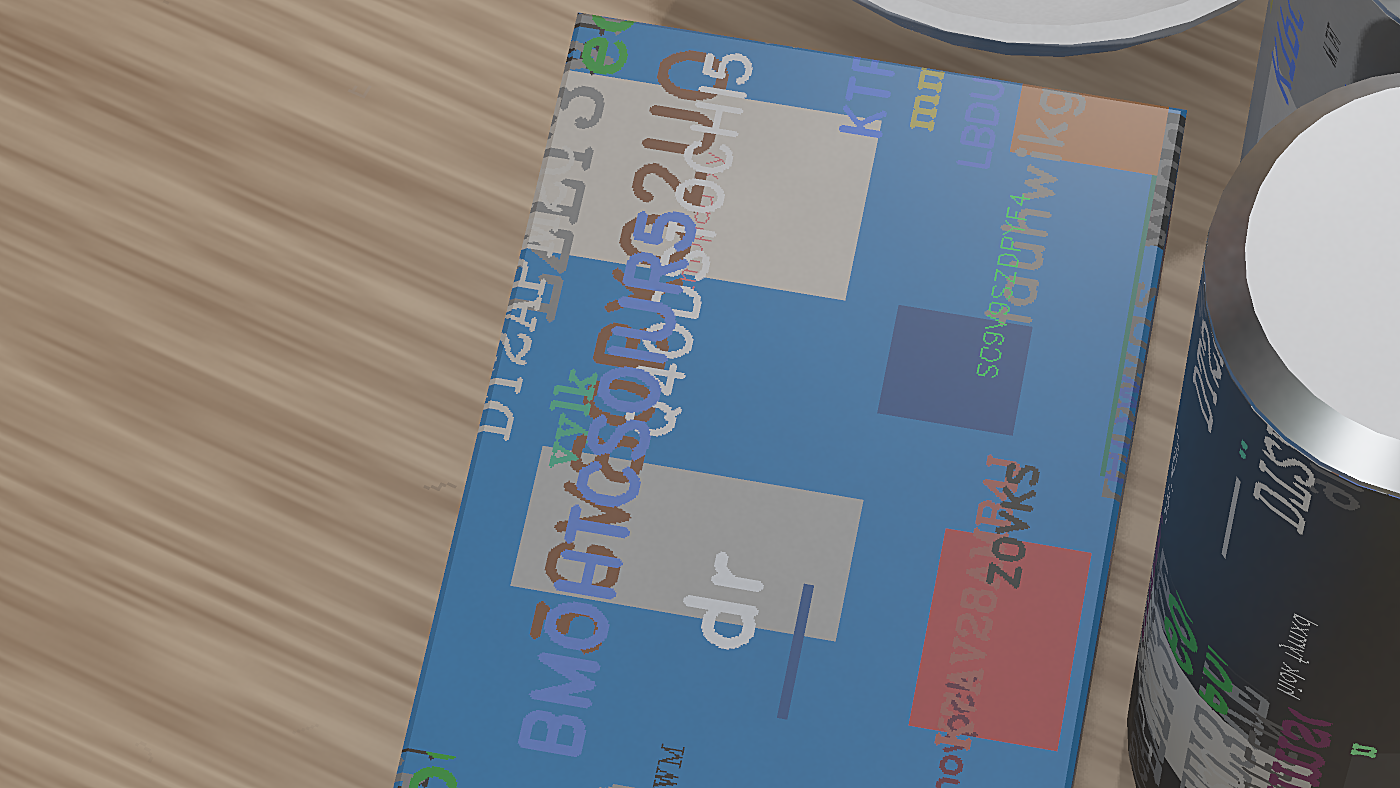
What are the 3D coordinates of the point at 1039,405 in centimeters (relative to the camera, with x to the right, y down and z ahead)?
(4.3, 0.1, 63.5)

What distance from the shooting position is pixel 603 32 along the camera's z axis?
66.1cm

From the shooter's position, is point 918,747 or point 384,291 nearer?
point 918,747

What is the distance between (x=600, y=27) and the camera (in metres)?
0.661

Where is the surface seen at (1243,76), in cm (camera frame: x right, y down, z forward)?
(7.7, -4.5, 70.0)

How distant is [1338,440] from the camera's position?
20.71 inches

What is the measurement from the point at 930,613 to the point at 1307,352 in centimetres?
10.5

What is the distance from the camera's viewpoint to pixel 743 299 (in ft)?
2.107

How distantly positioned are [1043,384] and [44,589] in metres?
0.138

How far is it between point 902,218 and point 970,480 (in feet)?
0.128

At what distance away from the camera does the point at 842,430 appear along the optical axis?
2.078 ft

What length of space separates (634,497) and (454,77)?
0.314 feet

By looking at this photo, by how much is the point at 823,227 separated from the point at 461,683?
7.9cm

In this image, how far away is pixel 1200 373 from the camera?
547mm

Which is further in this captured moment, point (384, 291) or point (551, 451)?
point (384, 291)

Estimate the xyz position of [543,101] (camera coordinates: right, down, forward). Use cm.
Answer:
(-2.2, -4.1, 69.9)

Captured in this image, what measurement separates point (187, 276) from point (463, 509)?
7.7cm

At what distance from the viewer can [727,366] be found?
63.8 cm

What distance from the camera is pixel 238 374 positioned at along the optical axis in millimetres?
680

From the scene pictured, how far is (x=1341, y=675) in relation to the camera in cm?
56.9
